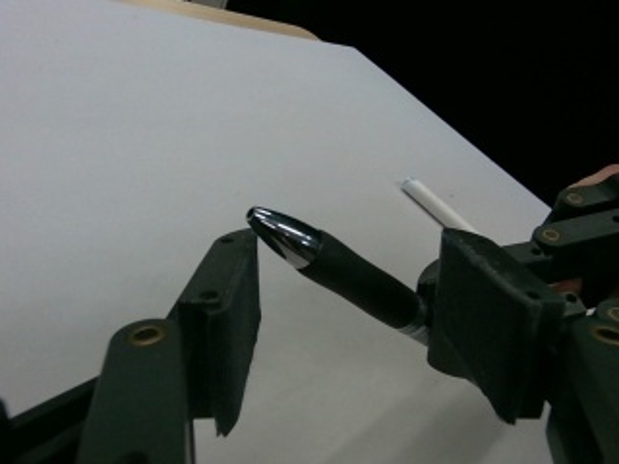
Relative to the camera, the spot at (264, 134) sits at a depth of 30.6 cm.
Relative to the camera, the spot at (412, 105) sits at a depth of 50.9 cm.
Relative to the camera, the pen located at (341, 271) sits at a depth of 9.9 cm.
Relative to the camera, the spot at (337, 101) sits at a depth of 41.1 cm.
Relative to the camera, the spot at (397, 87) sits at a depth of 53.3 cm.
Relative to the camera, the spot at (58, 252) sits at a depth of 16.9 cm.
